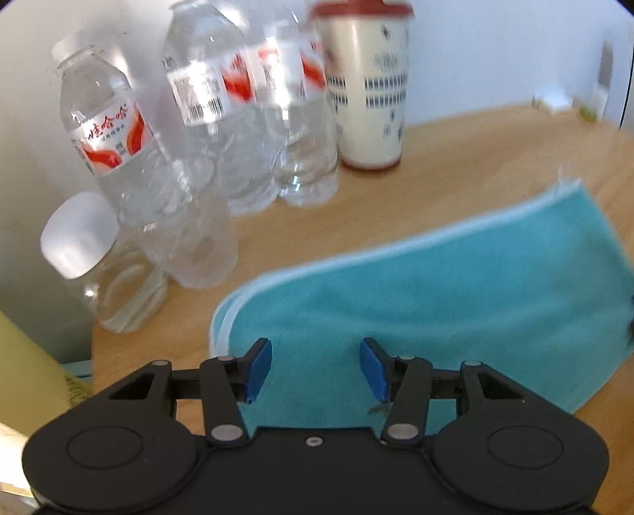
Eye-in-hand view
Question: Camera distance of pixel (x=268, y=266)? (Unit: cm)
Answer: Looks like 24.8 cm.

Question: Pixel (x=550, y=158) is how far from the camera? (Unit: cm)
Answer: 30.4 cm or so.

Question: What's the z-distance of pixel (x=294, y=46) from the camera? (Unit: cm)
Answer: Pixel (x=294, y=46) sits about 17.3 cm away.

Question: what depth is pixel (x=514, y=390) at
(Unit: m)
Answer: Its depth is about 0.067 m.

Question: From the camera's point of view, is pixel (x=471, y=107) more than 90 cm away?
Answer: no

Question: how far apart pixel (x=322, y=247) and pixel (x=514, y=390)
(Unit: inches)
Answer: approx 7.8 in

